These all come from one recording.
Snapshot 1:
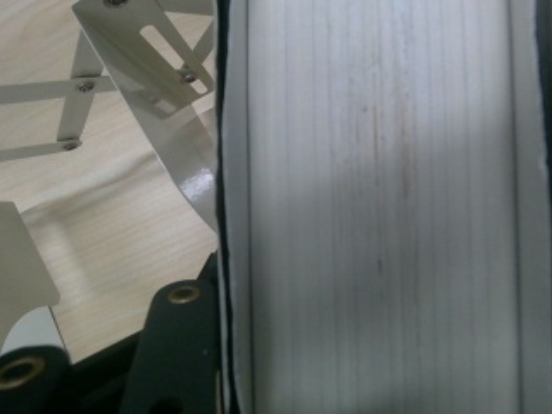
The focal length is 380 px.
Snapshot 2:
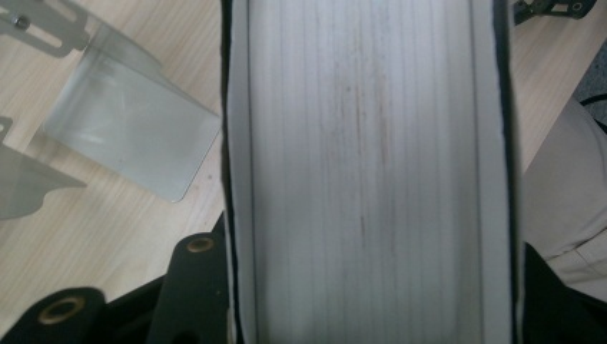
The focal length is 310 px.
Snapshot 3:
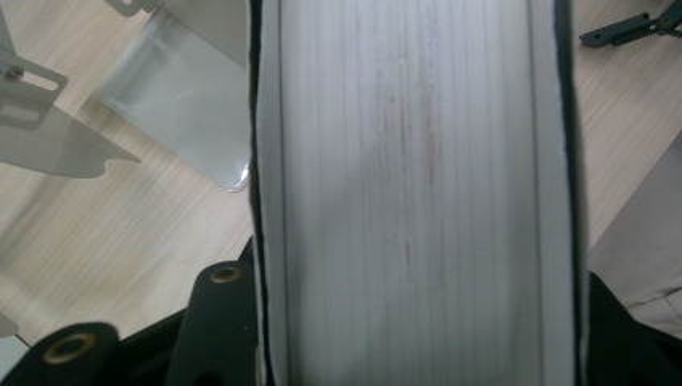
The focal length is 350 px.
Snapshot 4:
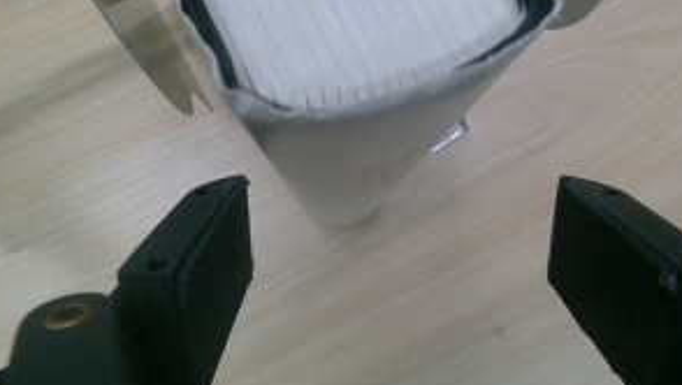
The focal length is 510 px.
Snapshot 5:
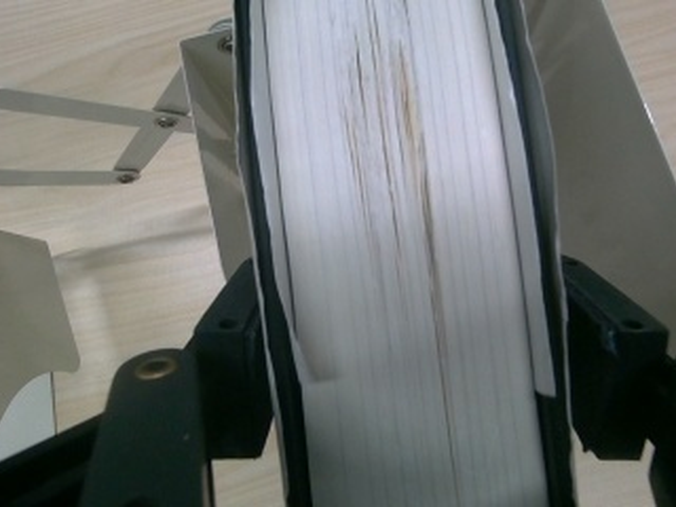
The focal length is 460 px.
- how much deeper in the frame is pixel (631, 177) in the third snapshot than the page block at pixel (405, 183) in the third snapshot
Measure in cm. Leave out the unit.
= 21.8
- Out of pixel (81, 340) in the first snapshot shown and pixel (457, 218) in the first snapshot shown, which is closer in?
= pixel (457, 218) in the first snapshot shown
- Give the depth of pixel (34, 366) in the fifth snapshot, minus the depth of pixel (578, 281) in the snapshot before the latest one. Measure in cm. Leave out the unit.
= 13.8
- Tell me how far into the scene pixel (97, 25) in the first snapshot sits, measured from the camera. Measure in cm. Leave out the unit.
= 14.7
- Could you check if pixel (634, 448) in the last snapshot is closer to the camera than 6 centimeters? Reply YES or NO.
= NO
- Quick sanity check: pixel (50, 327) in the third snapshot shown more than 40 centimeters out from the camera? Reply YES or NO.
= NO
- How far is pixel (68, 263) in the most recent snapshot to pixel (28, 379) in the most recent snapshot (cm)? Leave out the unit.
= 8.5
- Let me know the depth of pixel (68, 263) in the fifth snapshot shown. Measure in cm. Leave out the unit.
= 28.8
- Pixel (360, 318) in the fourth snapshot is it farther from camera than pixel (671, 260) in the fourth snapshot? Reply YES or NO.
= YES
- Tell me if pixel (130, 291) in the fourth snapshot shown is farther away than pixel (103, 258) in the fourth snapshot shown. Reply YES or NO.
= NO
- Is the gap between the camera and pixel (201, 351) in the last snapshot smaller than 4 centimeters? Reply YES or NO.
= NO
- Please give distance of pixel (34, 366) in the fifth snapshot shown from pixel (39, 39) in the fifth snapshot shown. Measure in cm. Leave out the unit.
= 21.5
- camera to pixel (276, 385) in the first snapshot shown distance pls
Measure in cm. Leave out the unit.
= 6.3
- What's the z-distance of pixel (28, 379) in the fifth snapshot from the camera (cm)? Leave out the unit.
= 22.5
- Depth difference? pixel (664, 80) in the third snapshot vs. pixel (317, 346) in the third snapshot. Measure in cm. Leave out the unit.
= 21.7
